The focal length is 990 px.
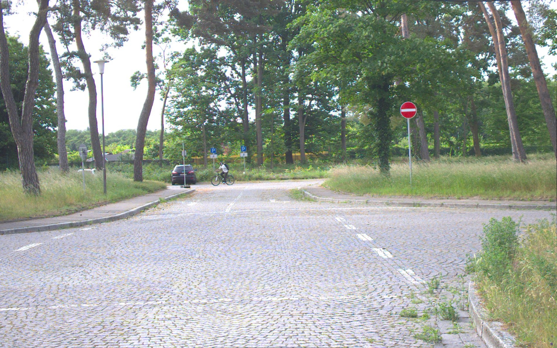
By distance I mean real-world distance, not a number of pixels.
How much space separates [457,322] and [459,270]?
4.05 m

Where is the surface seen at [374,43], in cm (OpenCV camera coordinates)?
(357, -462, 3635)

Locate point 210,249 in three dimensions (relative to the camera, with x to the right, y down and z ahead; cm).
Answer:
(-111, 132, 1666)

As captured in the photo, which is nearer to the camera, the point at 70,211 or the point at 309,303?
the point at 309,303

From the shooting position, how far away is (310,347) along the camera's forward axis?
7945mm

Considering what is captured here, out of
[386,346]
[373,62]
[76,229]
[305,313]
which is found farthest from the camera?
[373,62]

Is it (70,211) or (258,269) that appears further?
(70,211)

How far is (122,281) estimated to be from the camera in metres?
12.5

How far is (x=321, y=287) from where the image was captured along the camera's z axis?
11.5m

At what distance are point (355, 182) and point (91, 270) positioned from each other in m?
31.0

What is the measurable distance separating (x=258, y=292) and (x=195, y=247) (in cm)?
613

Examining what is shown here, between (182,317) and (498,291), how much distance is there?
3.03 m

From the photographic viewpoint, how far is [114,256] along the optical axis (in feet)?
52.8

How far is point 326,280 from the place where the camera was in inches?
478

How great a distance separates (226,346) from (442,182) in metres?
26.6

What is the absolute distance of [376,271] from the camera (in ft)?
42.9

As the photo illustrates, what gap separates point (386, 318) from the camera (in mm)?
9496

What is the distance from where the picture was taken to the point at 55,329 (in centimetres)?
926

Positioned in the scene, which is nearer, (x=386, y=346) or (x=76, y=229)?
(x=386, y=346)

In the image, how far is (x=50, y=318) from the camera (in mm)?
9883

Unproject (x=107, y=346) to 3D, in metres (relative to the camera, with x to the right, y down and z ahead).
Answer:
(-1.39, 1.44, 8.16)

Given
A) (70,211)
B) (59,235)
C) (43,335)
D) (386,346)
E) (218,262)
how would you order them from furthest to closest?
(70,211) → (59,235) → (218,262) → (43,335) → (386,346)

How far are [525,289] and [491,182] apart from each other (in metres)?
24.0
